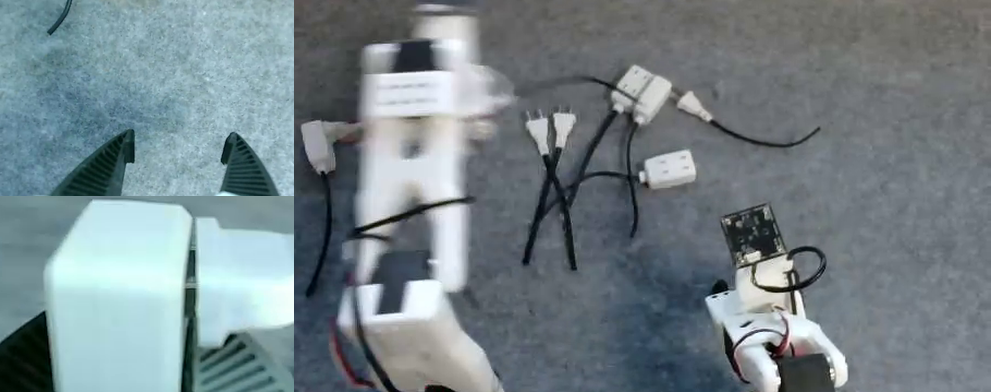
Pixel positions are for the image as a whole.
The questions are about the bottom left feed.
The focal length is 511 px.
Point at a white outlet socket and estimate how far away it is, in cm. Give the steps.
Position in the image: (116, 337)
Edge pixels: (50, 345), (183, 352)
Span in pixels = sqrt((183 - 50)^2 + (352 - 345)^2) = 133 px
Actual span ≈ 2.4 cm
Depth = focal length * actual span / span in pixels = 511 * 2.4 / 133 = 9.2 cm
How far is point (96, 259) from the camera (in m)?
0.09
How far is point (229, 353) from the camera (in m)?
0.10
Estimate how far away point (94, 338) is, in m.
0.09
